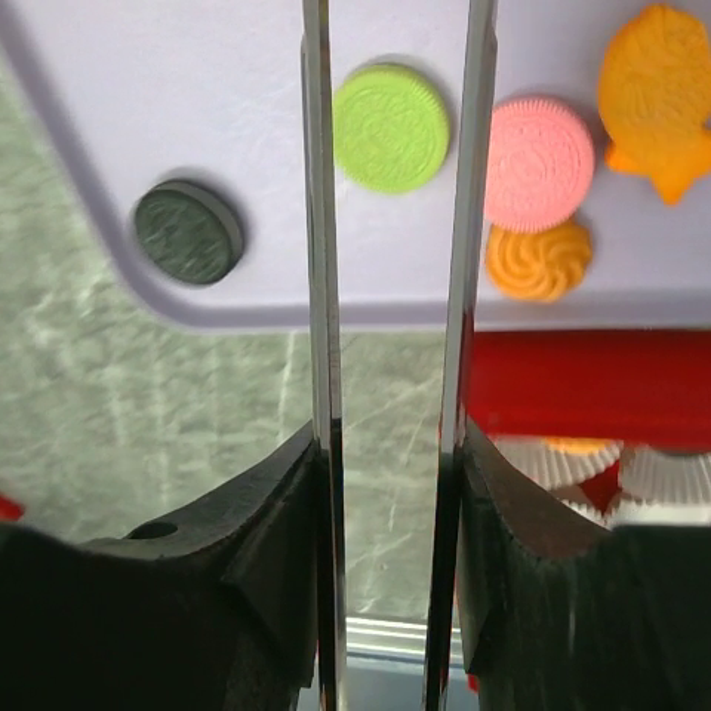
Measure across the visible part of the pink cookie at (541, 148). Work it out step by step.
Physical size: about 4.3 cm
Endpoints: (535, 231), (546, 100)
Size in the image = sqrt((546 - 535)^2 + (231 - 100)^2) = 131 px
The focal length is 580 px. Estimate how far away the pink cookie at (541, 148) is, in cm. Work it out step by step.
Distance = focal length * physical size / size in the image = 580 * 4.3 / 131 = 19.0 cm
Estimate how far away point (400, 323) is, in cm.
25.6
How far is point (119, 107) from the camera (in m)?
0.224
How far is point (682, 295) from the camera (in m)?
0.231
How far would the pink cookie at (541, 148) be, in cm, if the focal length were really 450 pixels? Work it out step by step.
Distance = focal length * physical size / size in the image = 450 * 4.3 / 131 = 14.8 cm
